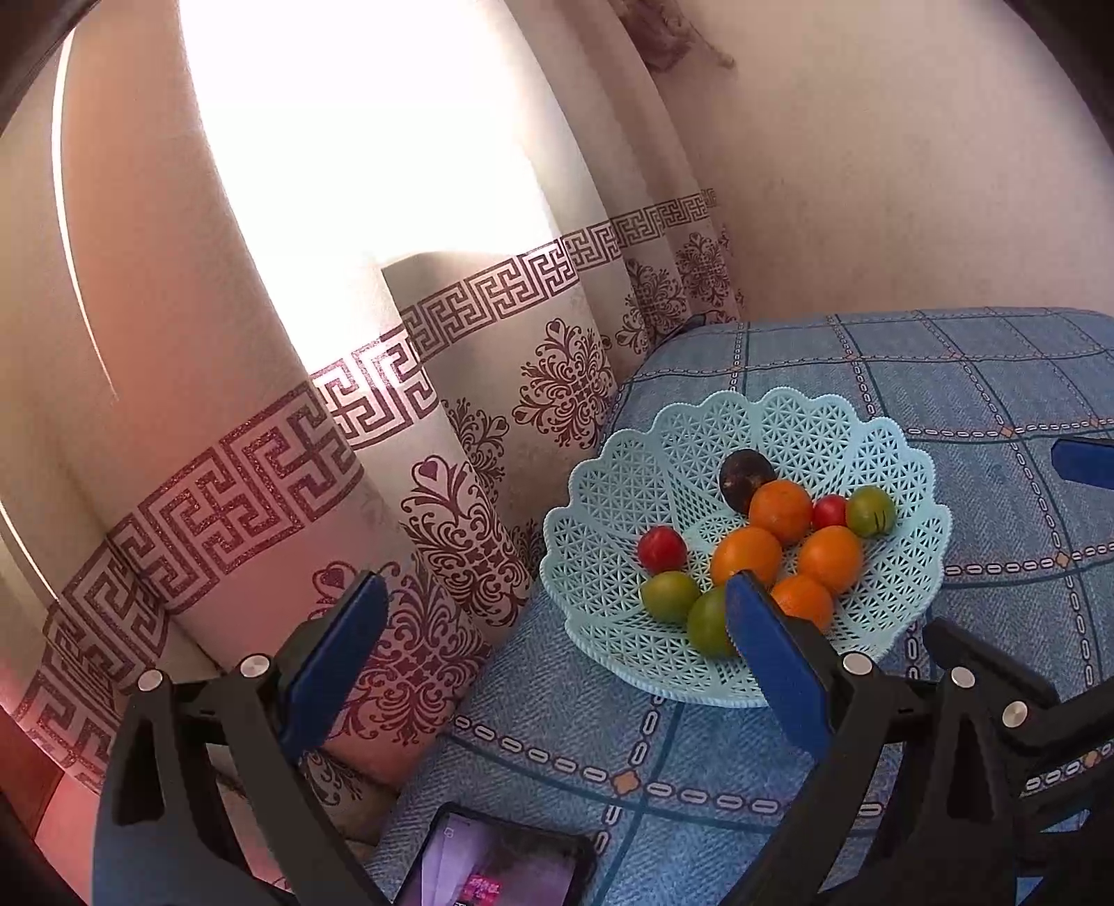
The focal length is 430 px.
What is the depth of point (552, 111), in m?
0.393
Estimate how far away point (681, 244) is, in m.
0.698
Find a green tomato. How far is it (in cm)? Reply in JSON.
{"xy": [872, 514], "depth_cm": 17.3}
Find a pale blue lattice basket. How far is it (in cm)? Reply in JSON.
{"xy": [659, 476], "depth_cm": 28.8}
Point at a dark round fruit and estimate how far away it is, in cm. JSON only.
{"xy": [744, 470], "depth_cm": 24.9}
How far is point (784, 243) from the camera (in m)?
0.902
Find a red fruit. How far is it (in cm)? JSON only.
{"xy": [663, 552], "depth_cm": 23.4}
